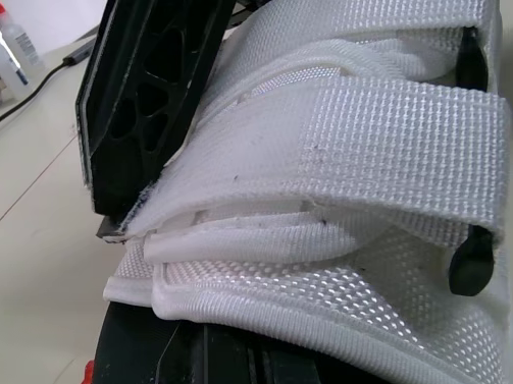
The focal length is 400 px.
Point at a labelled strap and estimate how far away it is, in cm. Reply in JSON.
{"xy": [359, 143], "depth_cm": 6.3}
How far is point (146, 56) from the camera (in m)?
0.09
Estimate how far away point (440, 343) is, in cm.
6.5
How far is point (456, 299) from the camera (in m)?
0.07
